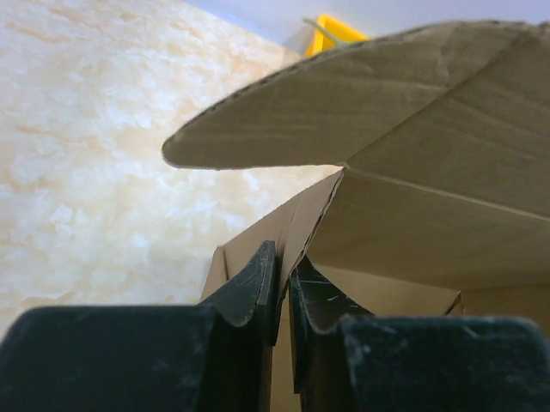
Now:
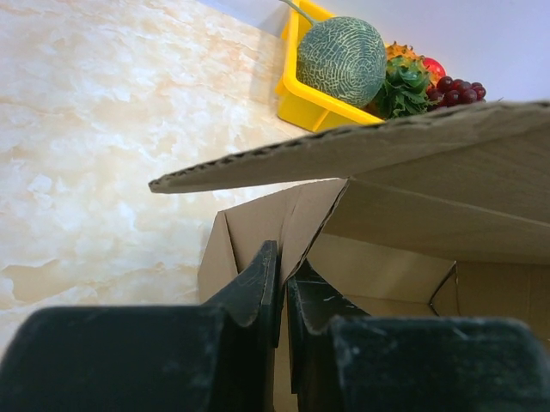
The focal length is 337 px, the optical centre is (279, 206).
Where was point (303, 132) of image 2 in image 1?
hidden
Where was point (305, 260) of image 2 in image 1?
on the gripper
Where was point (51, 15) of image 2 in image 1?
[81, 41]
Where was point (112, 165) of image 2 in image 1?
[130, 194]
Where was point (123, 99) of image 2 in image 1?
[144, 126]
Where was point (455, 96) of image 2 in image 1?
hidden
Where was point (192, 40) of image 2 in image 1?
[215, 62]
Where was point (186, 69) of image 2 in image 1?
[207, 92]
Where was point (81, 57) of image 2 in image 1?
[106, 83]
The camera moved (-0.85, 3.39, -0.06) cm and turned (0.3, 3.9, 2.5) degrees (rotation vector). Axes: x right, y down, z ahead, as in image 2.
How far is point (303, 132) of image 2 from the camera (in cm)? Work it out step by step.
In image 1: hidden, so can't triangulate
Estimated depth: about 44.2 cm
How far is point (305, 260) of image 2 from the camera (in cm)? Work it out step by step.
In image 1: it moves with the camera, so can't triangulate
Estimated depth: about 11.4 cm
